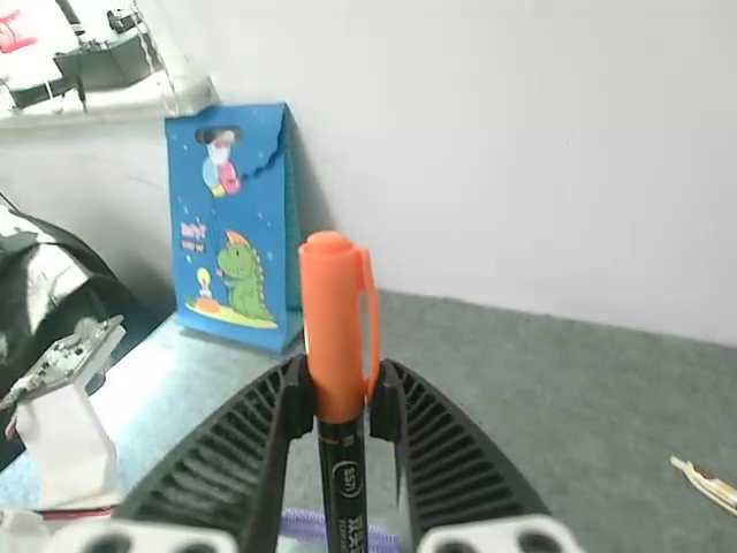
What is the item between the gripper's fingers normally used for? Writing or marking
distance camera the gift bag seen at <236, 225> The depth is 60.0 centimeters.
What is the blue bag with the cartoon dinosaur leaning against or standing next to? The blue bag stands on the grey-green surface next to the white wall.
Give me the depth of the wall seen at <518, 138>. Roughly 44.3 centimeters from the viewpoint.
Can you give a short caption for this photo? A robot gripper holds an orange-capped marker in front of a blue dinosaur gift bag by a white wall.
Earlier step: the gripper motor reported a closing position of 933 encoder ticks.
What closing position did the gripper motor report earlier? The gripper motor reported a closing position of 933 encoder ticks.
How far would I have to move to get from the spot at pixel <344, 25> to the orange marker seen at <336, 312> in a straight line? About 41.8 centimeters.
